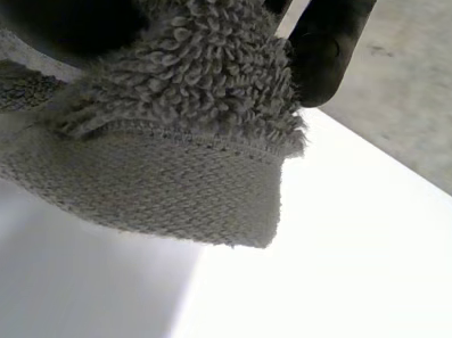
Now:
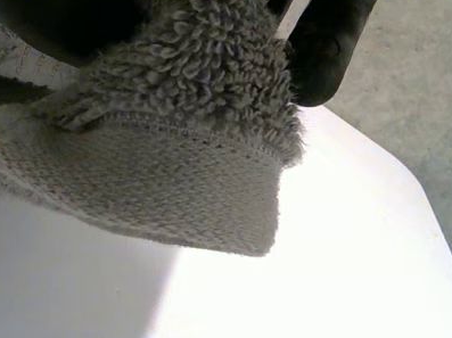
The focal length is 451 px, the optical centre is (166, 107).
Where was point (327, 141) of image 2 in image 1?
[385, 187]
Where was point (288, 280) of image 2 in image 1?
out of view
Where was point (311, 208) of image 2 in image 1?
[377, 263]
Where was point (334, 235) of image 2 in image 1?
[403, 291]
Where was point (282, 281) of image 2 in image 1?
out of view
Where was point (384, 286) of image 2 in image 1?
out of view
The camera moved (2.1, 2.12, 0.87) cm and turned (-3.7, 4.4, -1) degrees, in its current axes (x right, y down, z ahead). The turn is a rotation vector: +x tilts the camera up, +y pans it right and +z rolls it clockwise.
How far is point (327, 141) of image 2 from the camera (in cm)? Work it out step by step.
Same point in image 1: (385, 187)
Lens distortion: small
Without the rotation = (385, 187) rotated by (3.7, -4.4, 1) degrees = (341, 158)
Parallax in y = 158 - 141 = 17 px
Pixels from centre = 158 - 107 = 51 px
Depth = (focal length * move down - pixels from centre * move ahead) / parallax = (451 * 2.12 - 51 * 0.87) / 17 = (956.12 - 44.37) / 17 = 911.75 / 17 = 53.6 cm
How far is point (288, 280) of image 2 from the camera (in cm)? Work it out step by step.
Same point in image 1: out of view, so can't triangulate
Depth by eye ≈ 29.7 cm
